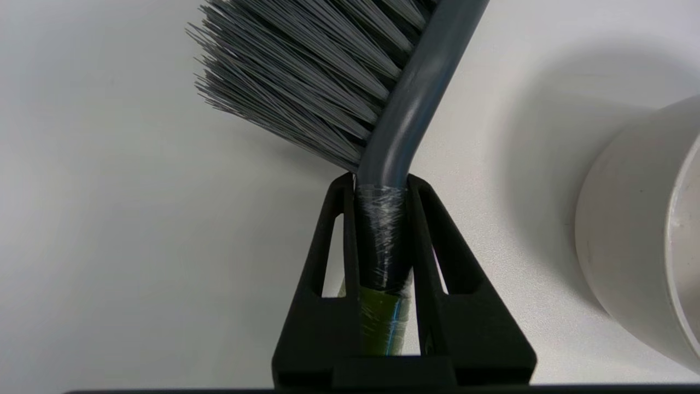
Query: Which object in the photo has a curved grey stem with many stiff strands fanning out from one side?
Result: A brush
Query: Quick one: depth of the brush @ (350, 82)?
Result: 0.109 meters
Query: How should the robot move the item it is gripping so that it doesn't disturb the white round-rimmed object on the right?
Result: Keep a firm grip on the handle, lift it straight up, and move it away to the left.
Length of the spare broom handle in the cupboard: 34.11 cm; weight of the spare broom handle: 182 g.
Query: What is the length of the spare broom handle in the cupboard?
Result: 34.11 cm
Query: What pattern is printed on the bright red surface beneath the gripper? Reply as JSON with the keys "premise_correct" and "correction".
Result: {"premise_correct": false, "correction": "The surface beneath the gripper is plain and whitish, not bright red, and no printed pattern is visible."}
